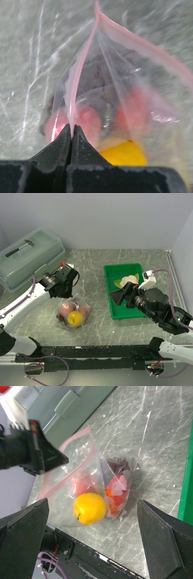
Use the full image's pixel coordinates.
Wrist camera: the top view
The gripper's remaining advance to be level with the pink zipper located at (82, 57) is 16.5 cm.
